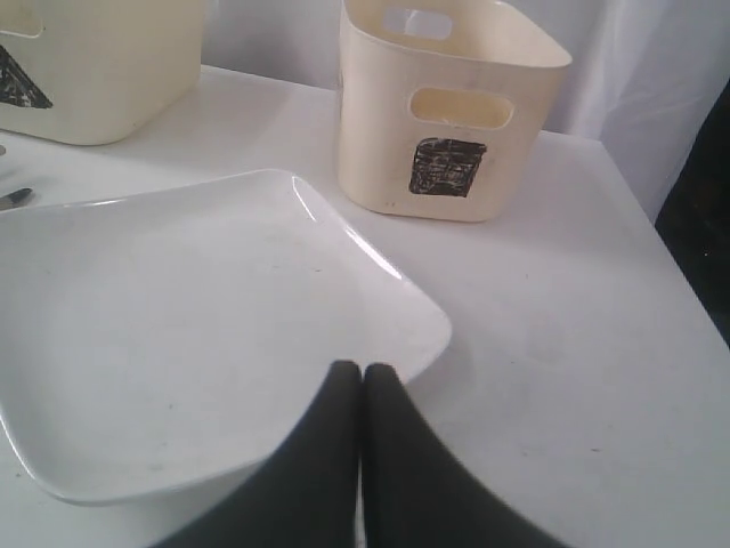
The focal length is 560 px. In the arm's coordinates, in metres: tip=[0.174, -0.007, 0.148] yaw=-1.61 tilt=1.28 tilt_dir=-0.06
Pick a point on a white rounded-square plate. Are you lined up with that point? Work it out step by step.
White rounded-square plate: at (171, 330)
Going straight down, the gripper lands: below the image
Error right in the image ~ -0.102 m
Error up in the image ~ 0.172 m
Image right, in the arm's axes = (cos(yaw), sin(yaw)) = (cos(-1.61), sin(-1.61)) = (-0.039, -0.999)
Image up, in the arm's axes = (-sin(yaw), cos(yaw)) = (0.999, -0.039)
Move = error right * image right + error up * image up = -0.102 * (-0.039, -0.999) + 0.172 * (0.999, -0.039) = (0.176, 0.095) m
Target = tip + move = (0.174, -0.007) + (0.176, 0.095) = (0.350, 0.088) m
Distance to move = sqrt(0.176**2 + 0.095**2) = 0.200 m
Lined up (within 0.02 m)? 0.200 >= 0.02, so no
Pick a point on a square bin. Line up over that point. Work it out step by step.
Square bin: at (456, 107)
Going straight down, the gripper lands: below the image
Error right in the image ~ 0.085 m
Error up in the image ~ 0.358 m
Image right, in the arm's axes = (cos(yaw), sin(yaw)) = (cos(-1.61), sin(-1.61)) = (-0.039, -0.999)
Image up, in the arm's axes = (-sin(yaw), cos(yaw)) = (0.999, -0.039)
Move = error right * image right + error up * image up = 0.085 * (-0.039, -0.999) + 0.358 * (0.999, -0.039) = (0.354, -0.099) m
Target = tip + move = (0.174, -0.007) + (0.354, -0.099) = (0.528, -0.106) m
Distance to move = sqrt(0.354**2 + (-0.099)**2) = 0.368 m
Lined up before moving (within 0.02 m)? 0.368 >= 0.02, so no
